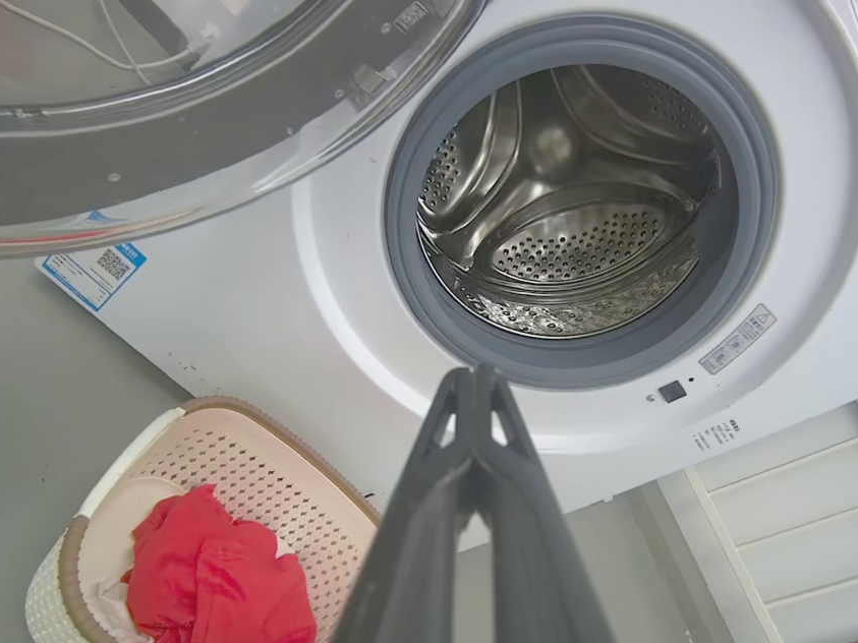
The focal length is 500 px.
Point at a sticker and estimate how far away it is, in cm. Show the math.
Pixel: (758, 322)
Endpoints: (706, 370), (770, 311)
Size in the image = sqrt((770 - 706)^2 + (370 - 311)^2) = 87 px
Actual size: about 8.2 cm
Depth = focal length * actual size / size in the image = 500 * 8.2 / 87 = 47.1 cm
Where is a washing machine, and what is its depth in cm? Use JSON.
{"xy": [795, 171], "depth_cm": 40.1}
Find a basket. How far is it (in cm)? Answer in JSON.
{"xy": [216, 444], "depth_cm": 52.1}
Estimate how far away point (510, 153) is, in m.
0.775
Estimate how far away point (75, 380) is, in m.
0.527
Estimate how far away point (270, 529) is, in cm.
56.3
